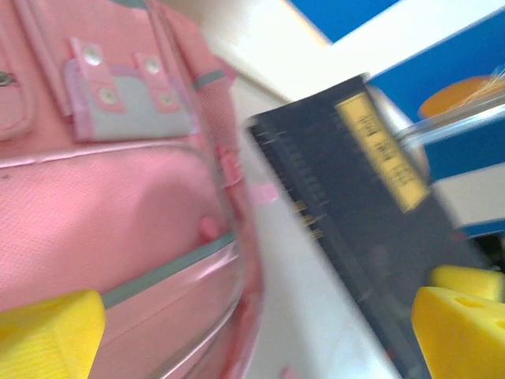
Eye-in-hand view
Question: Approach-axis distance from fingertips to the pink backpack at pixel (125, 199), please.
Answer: 4.8 inches

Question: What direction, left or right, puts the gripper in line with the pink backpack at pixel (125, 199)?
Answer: Left

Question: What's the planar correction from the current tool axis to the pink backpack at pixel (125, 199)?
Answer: Left 3.7 inches, down 1.2 inches

